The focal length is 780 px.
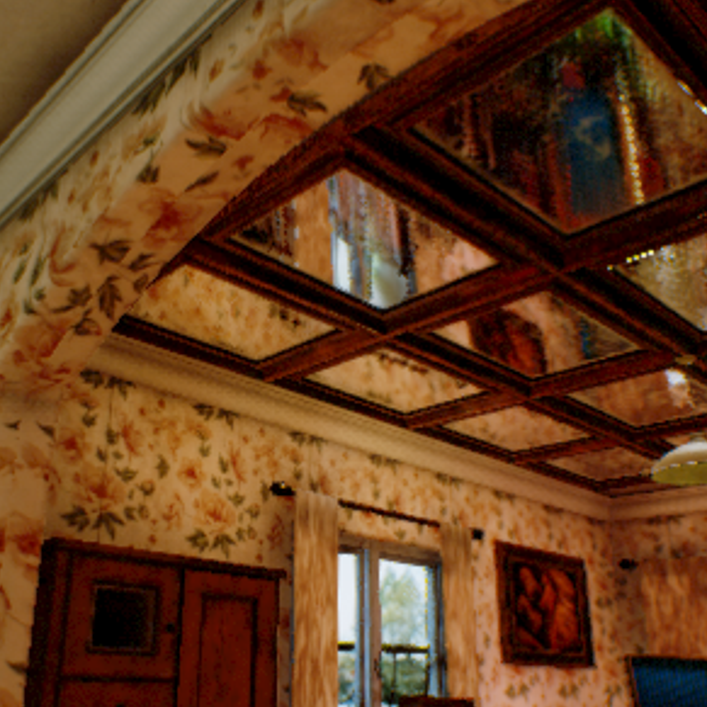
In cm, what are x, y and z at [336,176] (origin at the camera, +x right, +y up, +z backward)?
(-8, 66, -303)

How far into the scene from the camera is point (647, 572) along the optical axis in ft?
25.7

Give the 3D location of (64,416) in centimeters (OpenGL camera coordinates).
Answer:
(-158, -35, -403)

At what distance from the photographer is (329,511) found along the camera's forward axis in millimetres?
5189

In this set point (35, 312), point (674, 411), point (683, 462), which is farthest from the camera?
point (674, 411)

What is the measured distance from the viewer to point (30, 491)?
261 centimetres

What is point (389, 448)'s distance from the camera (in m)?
5.98

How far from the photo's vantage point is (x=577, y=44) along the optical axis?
8.19ft

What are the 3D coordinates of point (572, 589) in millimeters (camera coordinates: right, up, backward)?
(1986, -2221, -7476)

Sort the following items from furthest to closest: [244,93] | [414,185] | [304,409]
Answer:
1. [304,409]
2. [414,185]
3. [244,93]

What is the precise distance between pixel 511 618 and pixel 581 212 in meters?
4.28

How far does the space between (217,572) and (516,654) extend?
372cm

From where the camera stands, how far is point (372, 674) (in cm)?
534

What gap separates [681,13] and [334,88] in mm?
1026

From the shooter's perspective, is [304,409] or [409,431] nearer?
[304,409]

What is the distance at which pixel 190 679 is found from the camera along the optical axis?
11.2 ft

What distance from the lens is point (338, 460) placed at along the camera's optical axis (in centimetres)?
559

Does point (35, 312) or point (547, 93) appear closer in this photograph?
point (35, 312)

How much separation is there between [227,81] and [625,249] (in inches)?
84.2

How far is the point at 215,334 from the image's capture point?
14.3 ft

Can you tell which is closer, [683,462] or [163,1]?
[163,1]

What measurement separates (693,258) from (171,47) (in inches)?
101

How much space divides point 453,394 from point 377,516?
3.64ft
